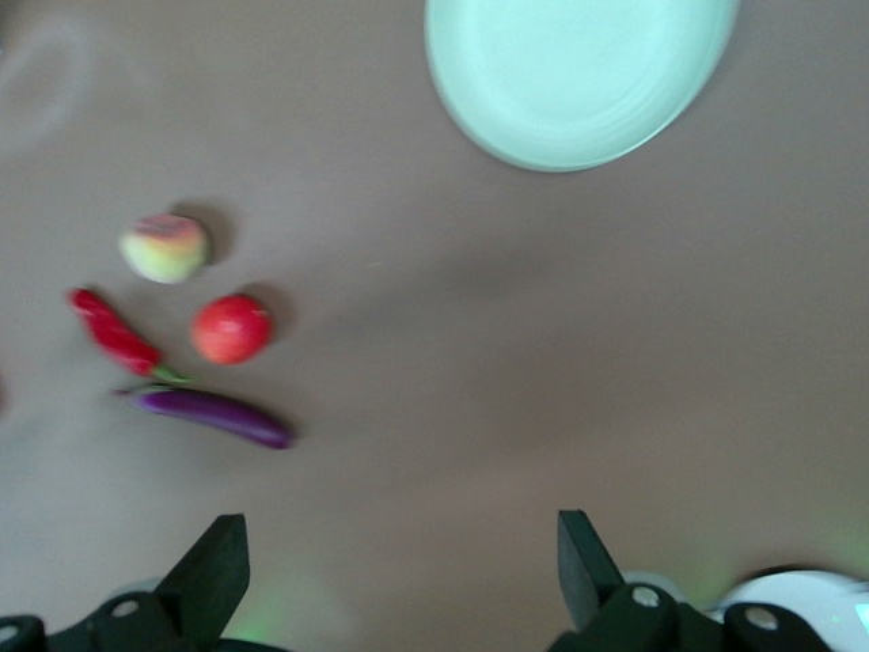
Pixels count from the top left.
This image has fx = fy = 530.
Hit the green plate at <577, 75> sideways toward the farthest side edge of the frame. Which way is that, left or right? left
If the camera turned away from the apple by mistake, from which edge of the view would the apple leave, left or right? left
If you guide a person facing the camera toward the green plate at <577, 75> by clock directions, with 12 straight ahead, is it closer to 9 o'clock or 3 o'clock? 9 o'clock
